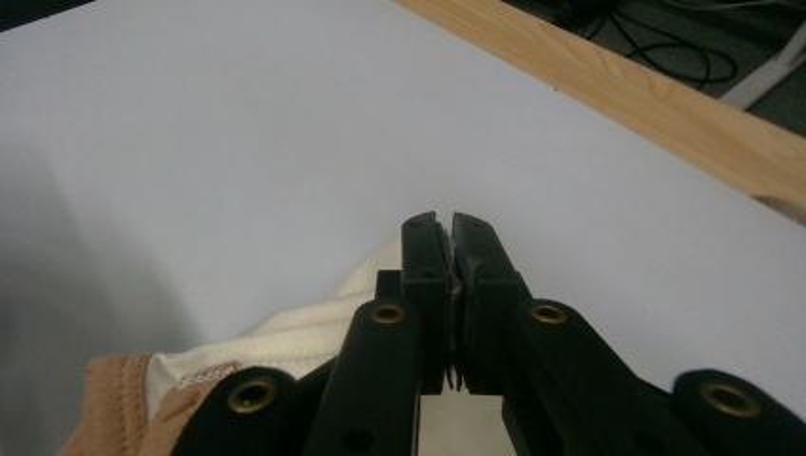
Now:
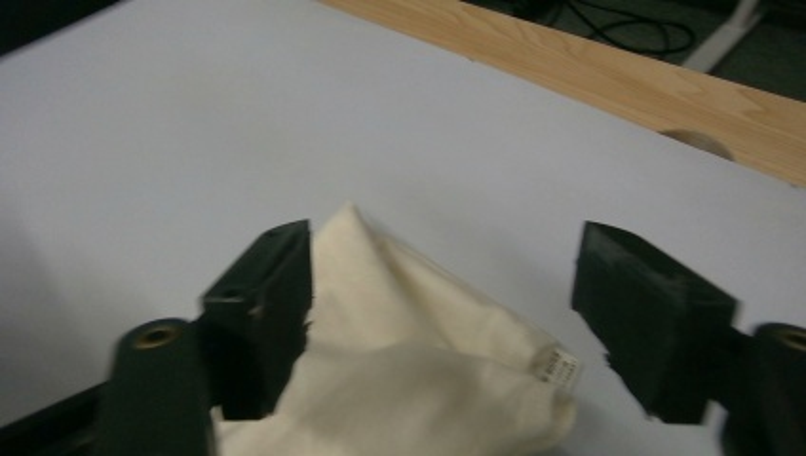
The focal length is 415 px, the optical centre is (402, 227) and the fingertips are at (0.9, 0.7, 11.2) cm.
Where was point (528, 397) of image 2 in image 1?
out of view
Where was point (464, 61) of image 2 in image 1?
[548, 90]
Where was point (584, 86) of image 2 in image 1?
[668, 133]
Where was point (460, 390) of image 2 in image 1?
out of view
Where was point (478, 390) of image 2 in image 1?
out of view
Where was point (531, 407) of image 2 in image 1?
out of view
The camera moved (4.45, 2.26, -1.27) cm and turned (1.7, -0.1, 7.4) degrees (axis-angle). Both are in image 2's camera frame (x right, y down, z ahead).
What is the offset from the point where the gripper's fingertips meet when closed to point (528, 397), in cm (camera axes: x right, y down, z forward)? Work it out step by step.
Same point in image 1: out of view, so can't triangulate
Depth ≈ 15.0 cm
Right of the camera = (x - centre x) · depth / focal length = (528 - 402) · 15.0 / 415 = 4.6 cm
Down from the camera = (y - centre y) · depth / focal length = (397 - 227) · 15.0 / 415 = 6.1 cm
Offset = (right, down, depth) - fingertips = (4.6, 6.1, 15.0) - (0.9, 0.7, 11.2) = (3.7, 5.4, 3.8) cm
Is that point where the fingertips would close? no
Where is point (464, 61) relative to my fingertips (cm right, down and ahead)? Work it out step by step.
Same point in image 1: (548, 90)
Lens distortion: small
Corrected for the turn = (548, 90) rotated by (-1.7, 0.1, -7.4) degrees = (529, 86)
Disparity in x = 529 - 464 = 65 px
Pixels from centre = 529 - 402 = 127 px
Depth = (focal length · move right - pixels from centre · move ahead) / disparity = (415 · 4.45 - 127 · (-1.27)) / 65 = (1846.75 - (-161.29)) / 65 = 2008.04 / 65 = 30.9 cm
Right of the camera = (x - centre x) · depth / focal length = (464 - 402) · 30.9 / 415 = 4.6 cm
Down from the camera = (y - centre y) · depth / focal length = (61 - 227) · 30.9 / 415 = -12.4 cm
Offset = (right, down, depth) - fingertips = (4.6, -12.4, 30.9) - (0.9, 0.7, 11.2) = (3.7, -13.1, 19.7) cm
Is that point where the fingertips would close? no
